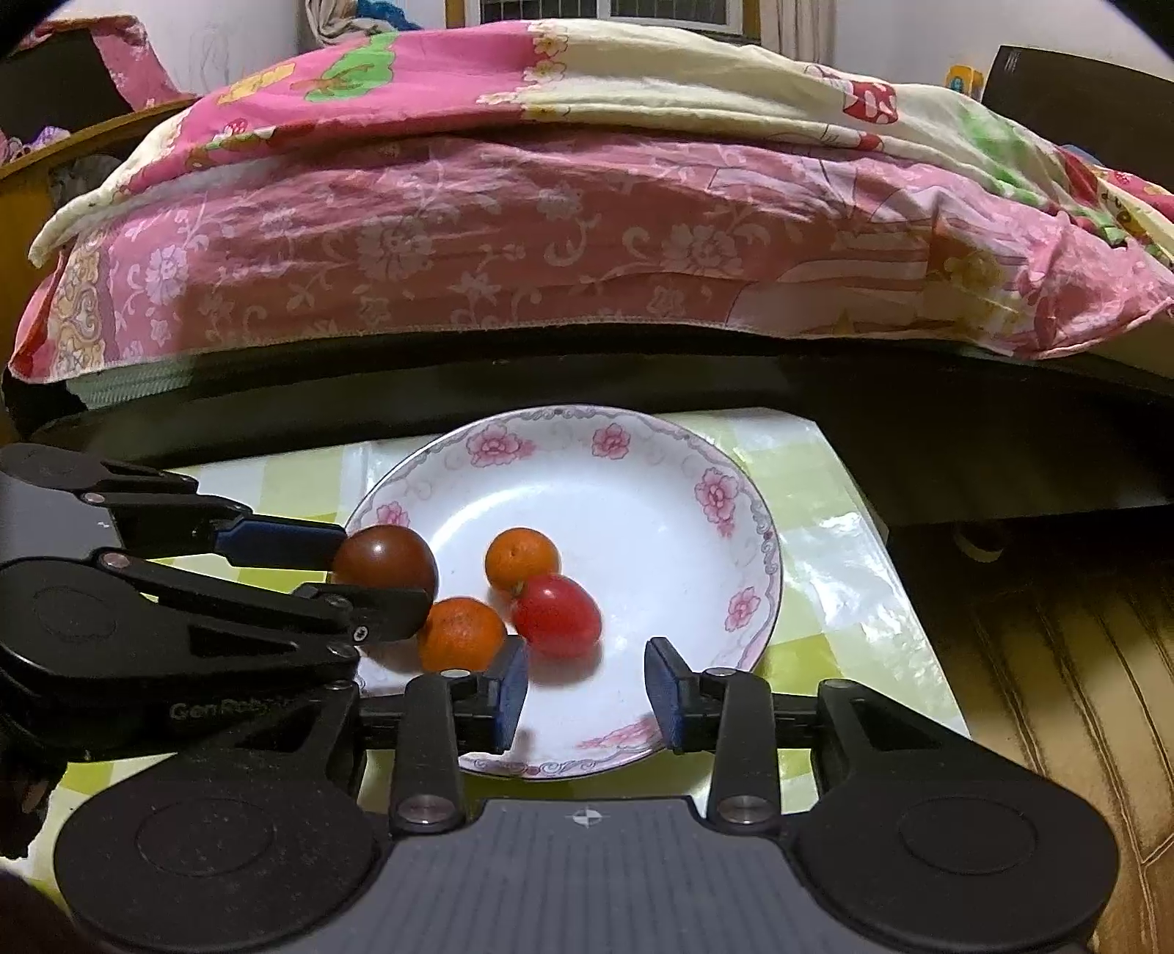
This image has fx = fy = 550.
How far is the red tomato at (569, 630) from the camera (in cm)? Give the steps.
Actual size: about 3.6 cm
Edge pixels: (523, 591), (595, 653)
Size in the image = sqrt((595 - 523)^2 + (653 - 591)^2) = 95 px
Distance from the camera = focal length * actual size / size in the image = 550 * 3.6 / 95 = 20.8 cm
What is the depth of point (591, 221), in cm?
25.0
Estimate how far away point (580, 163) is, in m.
0.237
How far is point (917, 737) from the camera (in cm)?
6.8
